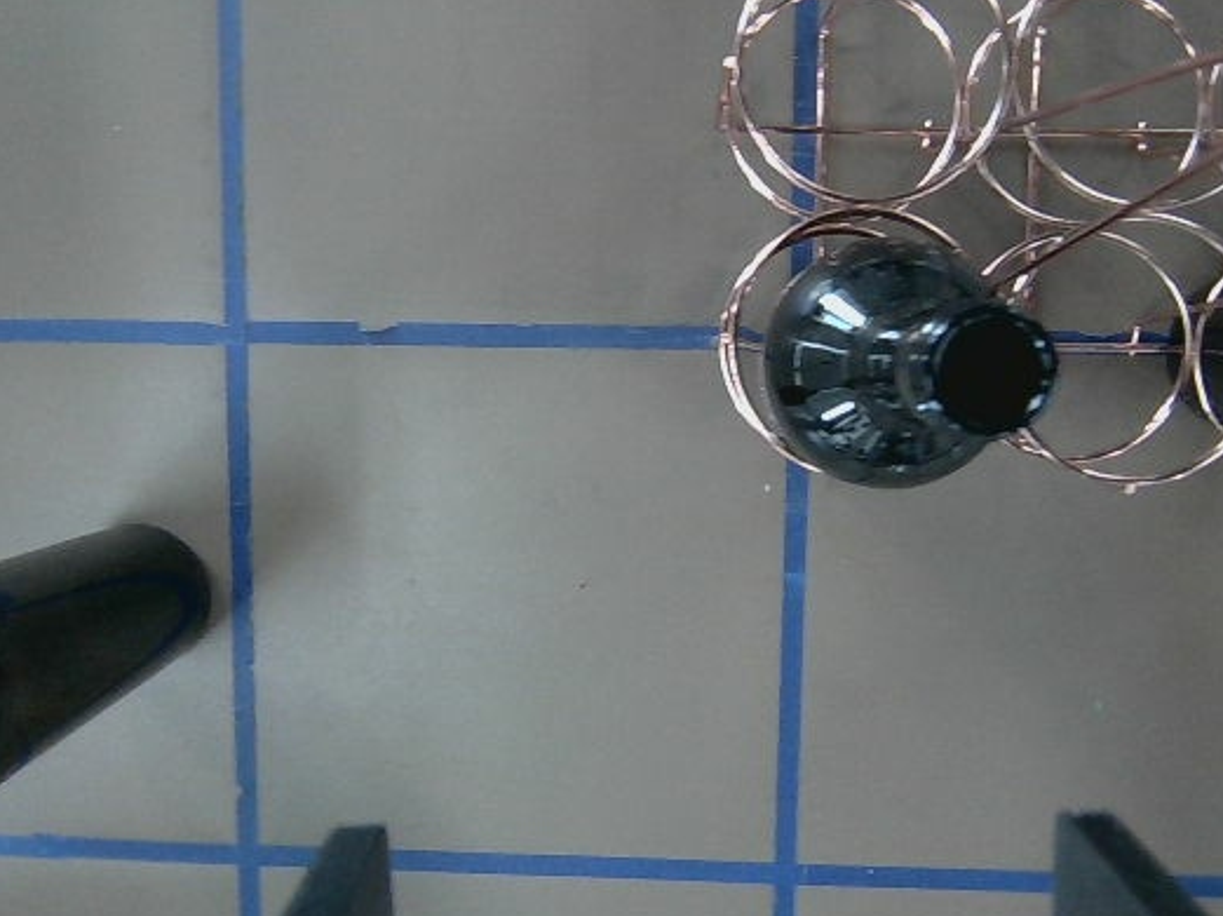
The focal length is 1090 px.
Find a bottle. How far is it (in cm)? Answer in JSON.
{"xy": [1, 654], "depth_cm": 33.9}
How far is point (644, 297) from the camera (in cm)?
46.2
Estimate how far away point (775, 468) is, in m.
0.47
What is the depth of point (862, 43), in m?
0.45
